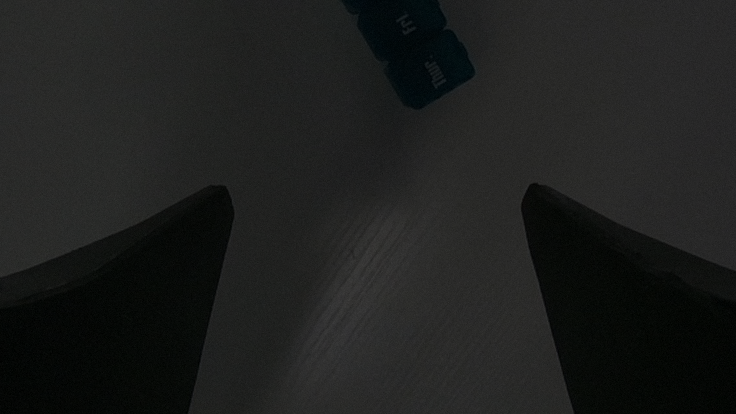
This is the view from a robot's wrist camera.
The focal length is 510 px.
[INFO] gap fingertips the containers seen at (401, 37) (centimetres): 12
